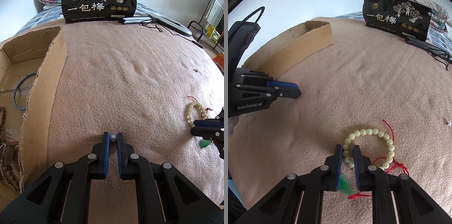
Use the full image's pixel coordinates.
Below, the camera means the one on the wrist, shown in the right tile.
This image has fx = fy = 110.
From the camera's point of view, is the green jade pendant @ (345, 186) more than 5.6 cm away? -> Yep.
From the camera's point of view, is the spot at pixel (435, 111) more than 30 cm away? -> Nope.
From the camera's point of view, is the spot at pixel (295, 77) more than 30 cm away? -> Nope.
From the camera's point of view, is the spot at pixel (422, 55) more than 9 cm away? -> Yep.
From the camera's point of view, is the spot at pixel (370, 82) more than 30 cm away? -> Nope.
